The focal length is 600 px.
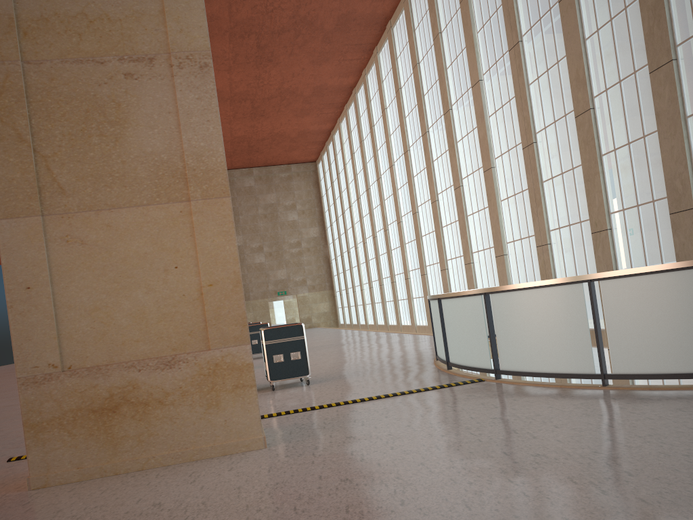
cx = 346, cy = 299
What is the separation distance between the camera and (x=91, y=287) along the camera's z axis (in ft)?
26.2

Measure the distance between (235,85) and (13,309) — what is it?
35.3 m

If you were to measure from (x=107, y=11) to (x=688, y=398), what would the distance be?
366 inches

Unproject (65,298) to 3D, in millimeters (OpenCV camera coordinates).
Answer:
(-3712, -5, 7924)

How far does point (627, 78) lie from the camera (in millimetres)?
15727

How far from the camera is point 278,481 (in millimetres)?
6523

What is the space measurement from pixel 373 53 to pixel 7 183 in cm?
3324

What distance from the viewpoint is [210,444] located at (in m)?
8.17

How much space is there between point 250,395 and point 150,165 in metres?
3.44

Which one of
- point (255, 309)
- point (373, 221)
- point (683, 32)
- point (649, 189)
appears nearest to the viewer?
point (683, 32)

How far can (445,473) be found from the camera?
19.6ft

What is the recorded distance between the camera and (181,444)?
8096mm

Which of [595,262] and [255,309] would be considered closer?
[595,262]

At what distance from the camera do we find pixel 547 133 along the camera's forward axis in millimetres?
19752

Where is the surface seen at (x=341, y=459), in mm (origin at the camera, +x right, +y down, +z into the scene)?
(-60, 1900, 7109)

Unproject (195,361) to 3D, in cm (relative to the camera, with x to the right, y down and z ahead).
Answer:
(-206, 85, 817)

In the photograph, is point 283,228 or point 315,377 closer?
point 315,377

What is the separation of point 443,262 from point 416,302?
19.9ft

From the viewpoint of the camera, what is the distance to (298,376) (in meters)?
14.6

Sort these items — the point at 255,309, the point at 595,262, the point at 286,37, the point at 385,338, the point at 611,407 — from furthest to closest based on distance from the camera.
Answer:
the point at 255,309
the point at 286,37
the point at 385,338
the point at 595,262
the point at 611,407

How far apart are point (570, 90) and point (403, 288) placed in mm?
21267

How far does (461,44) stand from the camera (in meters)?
25.2
